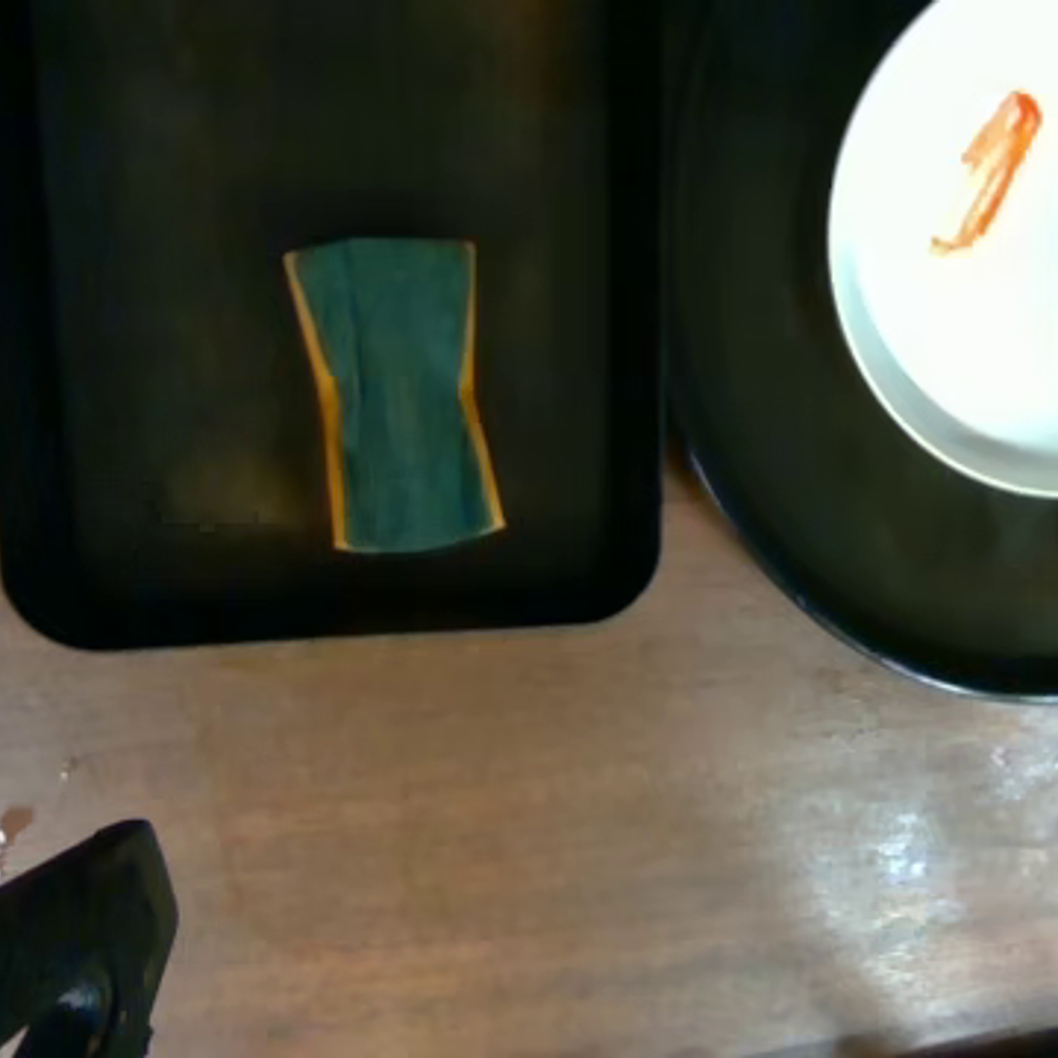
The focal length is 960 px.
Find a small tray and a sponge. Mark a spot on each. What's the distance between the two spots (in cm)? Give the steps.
Small tray: at (571, 265), depth: about 31.7 cm
Sponge: at (395, 395), depth: about 28.3 cm
Offset in the image plane: about 6.9 cm
Depth offset = 31.7 - 28.3 = 3.4 cm
Straight-line distance = sqrt(offset in the image plane^2 + depth offset^2) = sqrt(6.9^2 + 3.4^2) = 7.7 cm
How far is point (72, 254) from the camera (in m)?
0.281
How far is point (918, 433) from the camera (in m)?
0.337
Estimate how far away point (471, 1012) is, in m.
0.353
